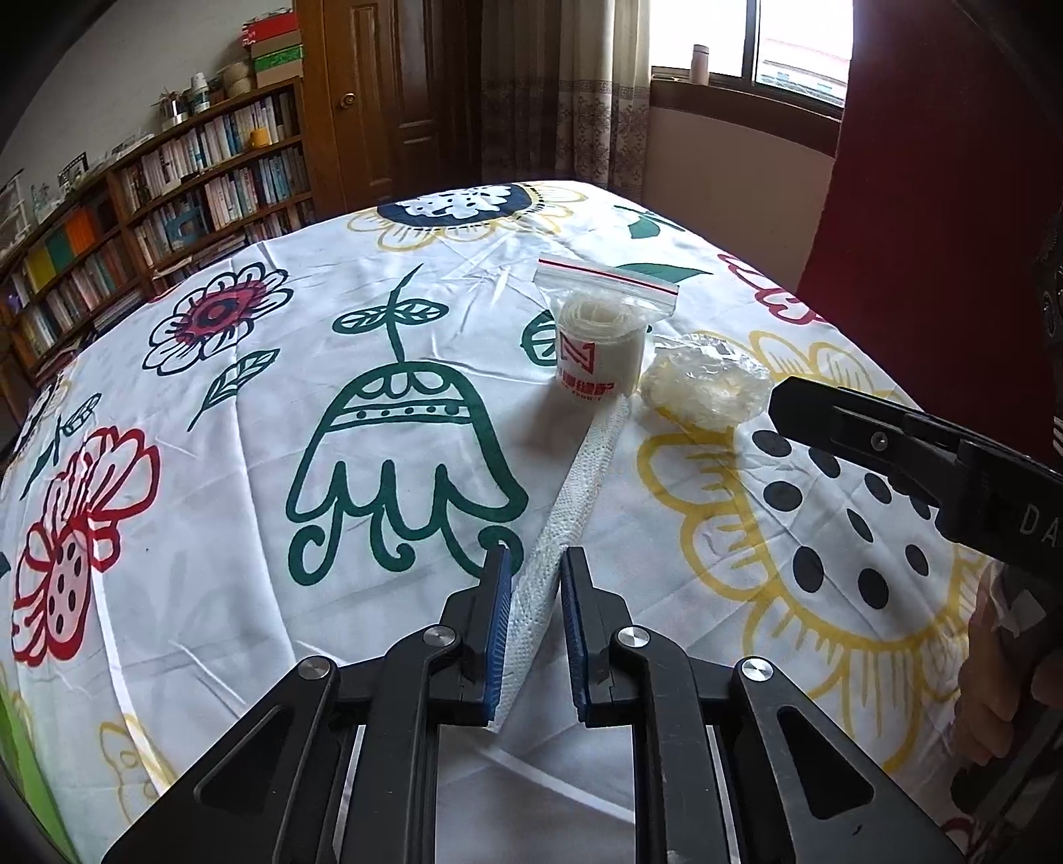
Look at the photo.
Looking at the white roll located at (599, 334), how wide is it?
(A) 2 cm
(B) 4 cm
B

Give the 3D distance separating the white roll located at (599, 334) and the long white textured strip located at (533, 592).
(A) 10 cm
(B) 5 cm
A

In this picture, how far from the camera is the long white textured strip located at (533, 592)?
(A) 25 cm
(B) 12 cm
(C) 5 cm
B

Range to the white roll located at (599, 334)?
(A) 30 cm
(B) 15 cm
B

